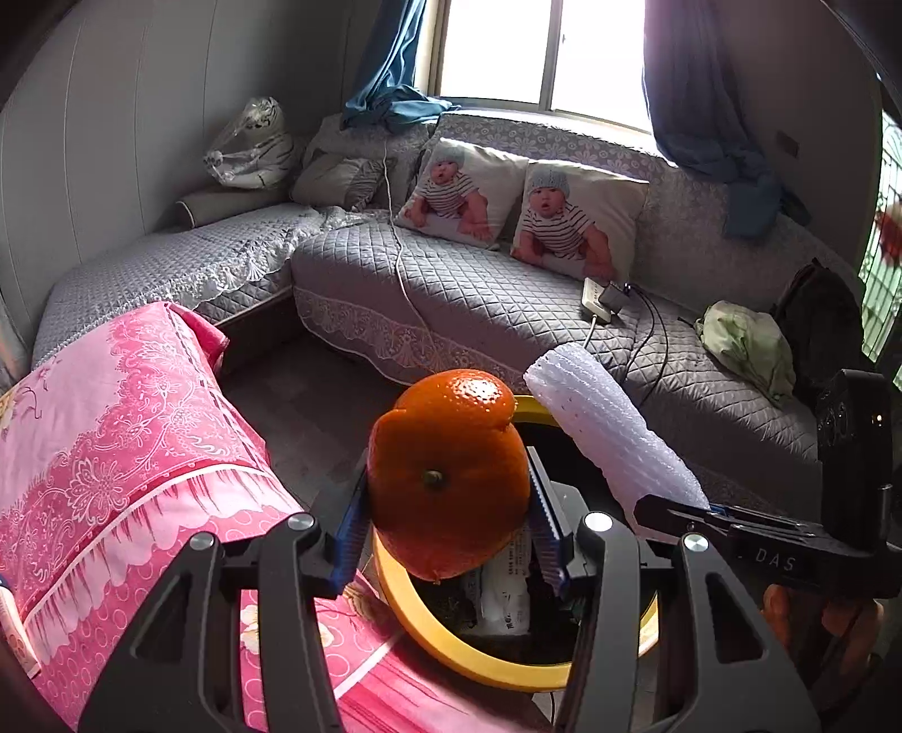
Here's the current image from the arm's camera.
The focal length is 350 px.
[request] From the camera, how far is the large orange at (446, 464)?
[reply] 3.5 inches
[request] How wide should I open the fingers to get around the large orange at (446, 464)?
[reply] 1.8 inches
